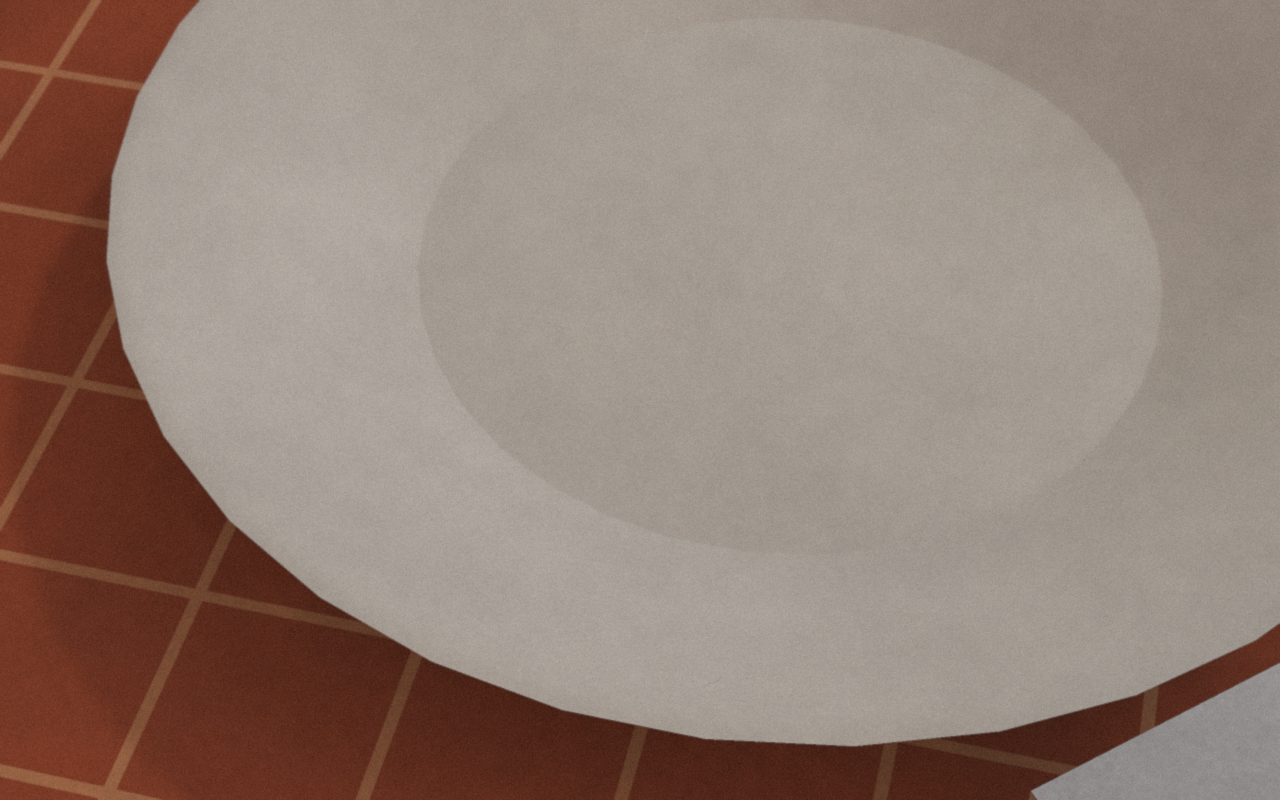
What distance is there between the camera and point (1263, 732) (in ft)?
0.76

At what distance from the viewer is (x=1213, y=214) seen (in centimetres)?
33.8

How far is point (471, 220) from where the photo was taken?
34.3 centimetres

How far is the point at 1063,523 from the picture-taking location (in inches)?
11.80

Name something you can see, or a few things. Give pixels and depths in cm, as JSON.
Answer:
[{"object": "plate", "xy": [732, 341], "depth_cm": 32.6}]

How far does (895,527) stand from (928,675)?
0.04 m

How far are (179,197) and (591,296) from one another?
0.06 m

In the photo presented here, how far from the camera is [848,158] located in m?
0.35

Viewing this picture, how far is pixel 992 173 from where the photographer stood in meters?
0.35

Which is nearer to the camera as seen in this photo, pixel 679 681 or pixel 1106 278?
pixel 679 681

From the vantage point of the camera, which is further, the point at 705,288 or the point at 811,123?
the point at 811,123

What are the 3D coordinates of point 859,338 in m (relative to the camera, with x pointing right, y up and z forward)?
(0.033, 0.009, 0.326)

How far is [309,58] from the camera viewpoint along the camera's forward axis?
0.35m

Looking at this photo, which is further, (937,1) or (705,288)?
(937,1)

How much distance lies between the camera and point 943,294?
0.33m

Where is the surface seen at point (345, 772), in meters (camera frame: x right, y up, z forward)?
(-0.038, -0.048, 0.283)

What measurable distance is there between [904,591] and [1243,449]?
0.05 m

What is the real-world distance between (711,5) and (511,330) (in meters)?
0.08
